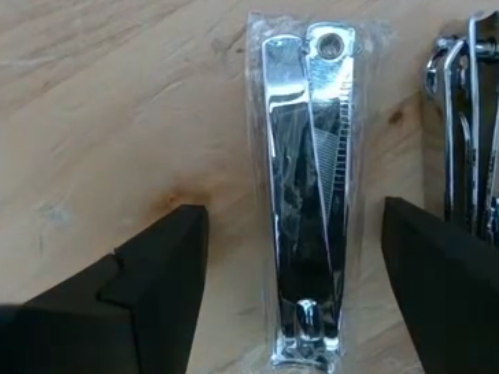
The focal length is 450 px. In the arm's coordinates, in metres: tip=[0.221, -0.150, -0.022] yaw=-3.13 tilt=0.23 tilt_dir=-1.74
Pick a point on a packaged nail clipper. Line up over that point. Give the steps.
Packaged nail clipper: pixel (305, 193)
Where the gripper would land: (292, 213)
Gap right in the image ≈ 0.001 m
Gap up in the image ≈ 0.009 m
Image right, in the arm's axes = (cos(yaw), sin(yaw)) = (cos(-3.13), sin(-3.13)) = (-1.000, -0.012)
Image up, in the arm's axes = (-sin(yaw), cos(yaw)) = (0.012, -1.000)
Move = gap right × image right + gap up × image up = 0.001 × (-1.000, -0.012) + 0.009 × (0.012, -1.000) = (-0.001, -0.009) m
Target = tip + move = (0.221, -0.150) + (-0.001, -0.009) = (0.220, -0.159) m
Length of the move = √((-0.001)² + (-0.009)²) = 0.009 m
Lined up to begin with (within 0.02 m)? 0.009 < 0.02, so yes
